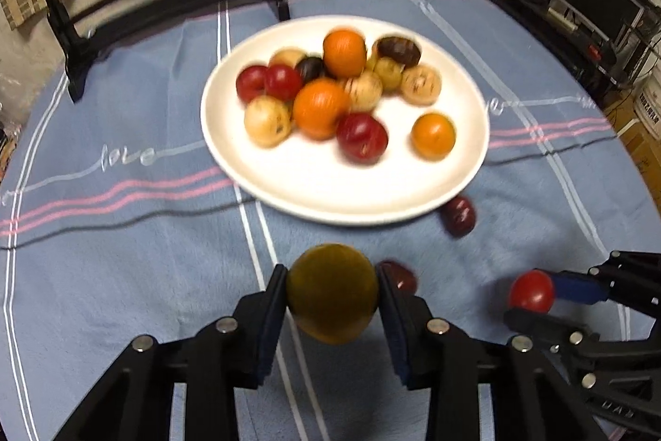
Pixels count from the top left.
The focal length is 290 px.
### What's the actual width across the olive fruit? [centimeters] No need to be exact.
3 cm

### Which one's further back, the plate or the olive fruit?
The plate

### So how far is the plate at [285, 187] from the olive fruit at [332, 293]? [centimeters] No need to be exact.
12 cm

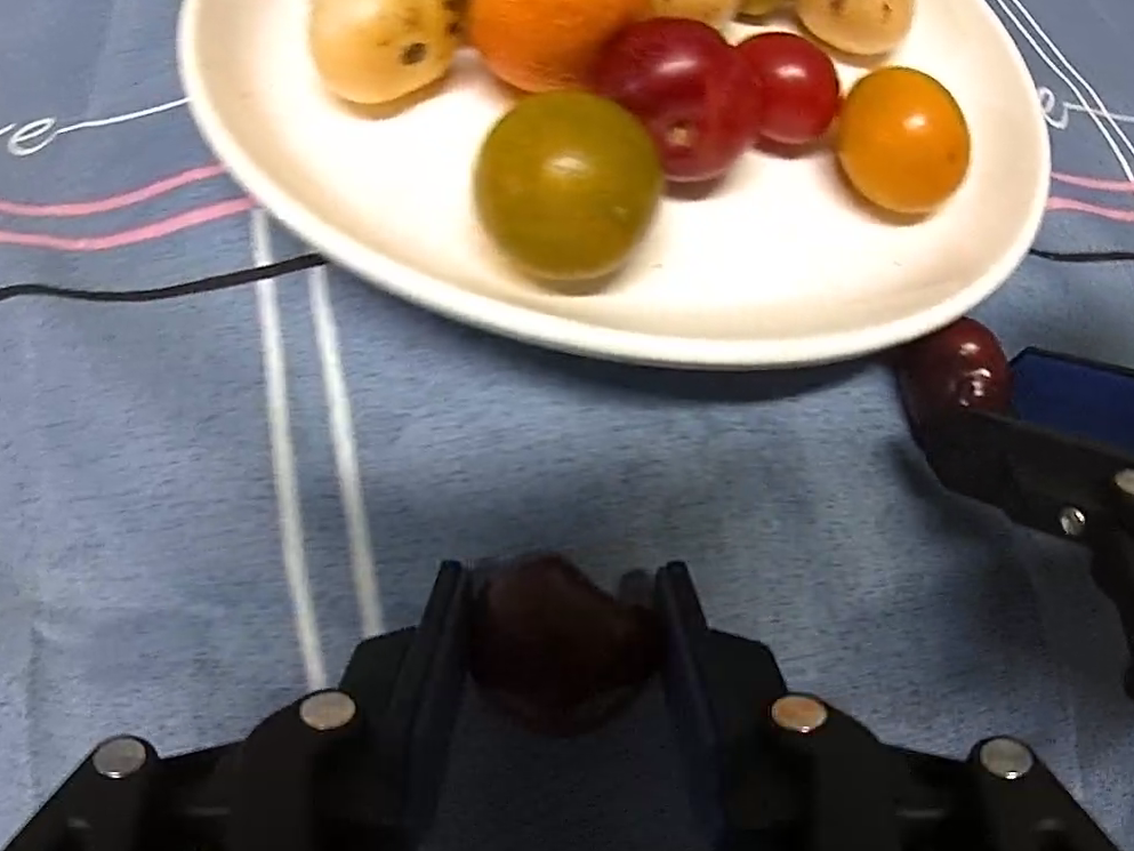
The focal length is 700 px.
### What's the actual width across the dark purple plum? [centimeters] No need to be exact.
3 cm

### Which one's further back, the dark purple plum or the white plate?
The white plate

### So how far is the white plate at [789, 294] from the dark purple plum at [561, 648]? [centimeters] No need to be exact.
10 cm

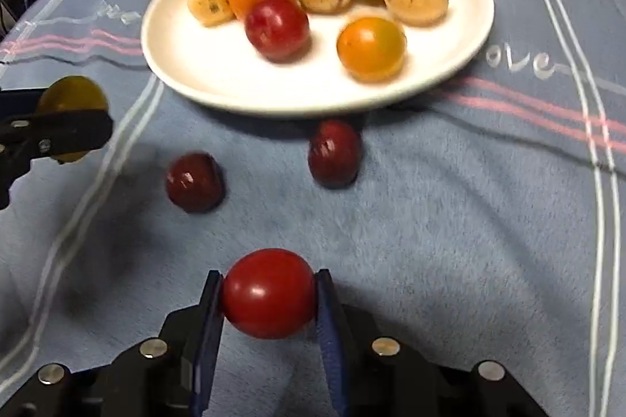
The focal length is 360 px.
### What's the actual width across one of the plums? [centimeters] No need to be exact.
3 cm

